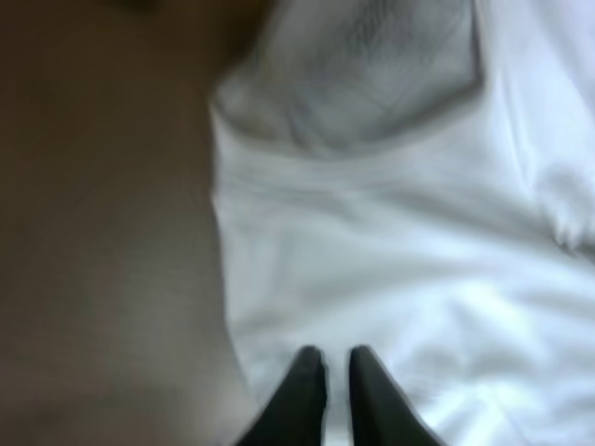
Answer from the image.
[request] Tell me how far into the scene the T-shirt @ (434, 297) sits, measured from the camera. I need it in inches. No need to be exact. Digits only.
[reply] 7
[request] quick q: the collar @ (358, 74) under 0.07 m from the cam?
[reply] No
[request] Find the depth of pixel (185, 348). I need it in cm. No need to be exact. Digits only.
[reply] 20
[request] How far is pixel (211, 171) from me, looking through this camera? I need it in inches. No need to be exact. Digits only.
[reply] 7
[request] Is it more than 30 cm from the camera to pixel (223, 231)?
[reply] No
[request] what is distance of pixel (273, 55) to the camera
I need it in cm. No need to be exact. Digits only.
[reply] 17
